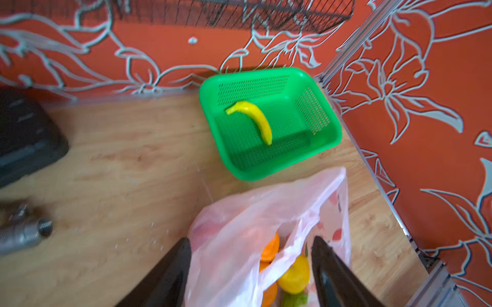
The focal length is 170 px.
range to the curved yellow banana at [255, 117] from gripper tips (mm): 437
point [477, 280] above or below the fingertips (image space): below
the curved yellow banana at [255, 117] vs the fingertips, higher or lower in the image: higher
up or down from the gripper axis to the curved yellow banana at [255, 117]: down
